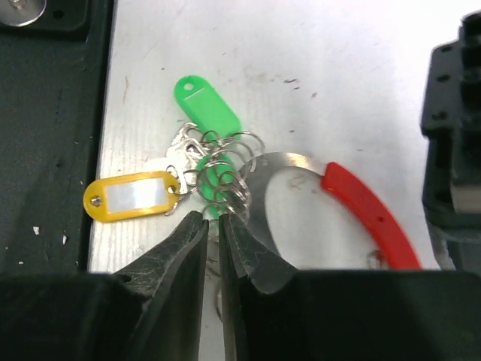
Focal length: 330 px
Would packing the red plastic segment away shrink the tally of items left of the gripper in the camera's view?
No.
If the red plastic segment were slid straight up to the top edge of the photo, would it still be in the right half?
Yes.
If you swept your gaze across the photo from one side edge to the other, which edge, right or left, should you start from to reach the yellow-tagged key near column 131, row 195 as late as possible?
Right.
